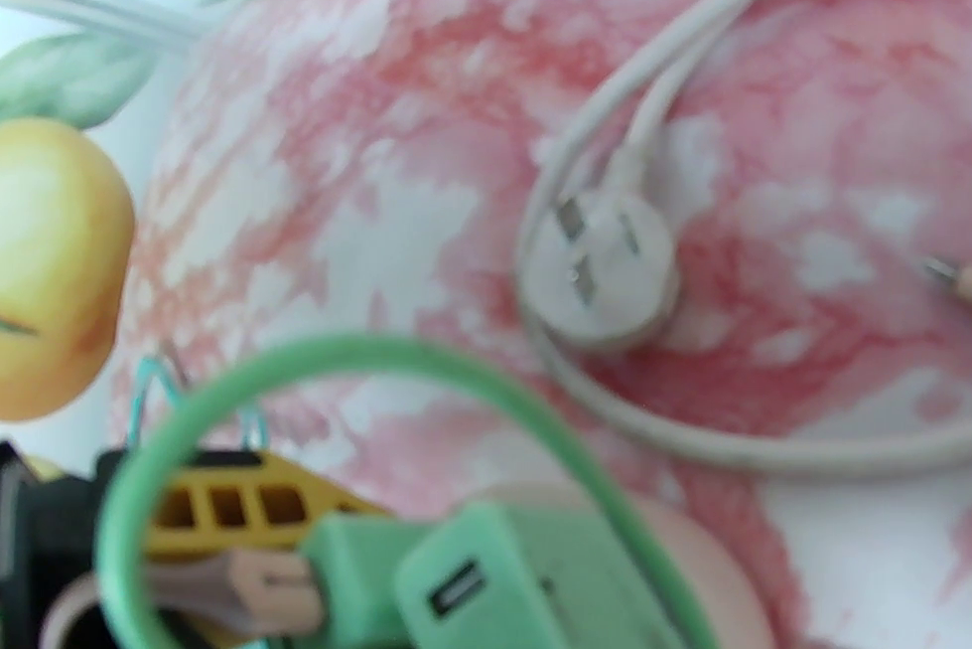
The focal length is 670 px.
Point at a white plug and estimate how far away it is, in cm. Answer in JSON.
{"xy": [600, 276], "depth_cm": 14.6}
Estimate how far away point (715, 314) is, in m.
0.153
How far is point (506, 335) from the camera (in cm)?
19.0
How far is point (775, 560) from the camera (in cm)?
14.0
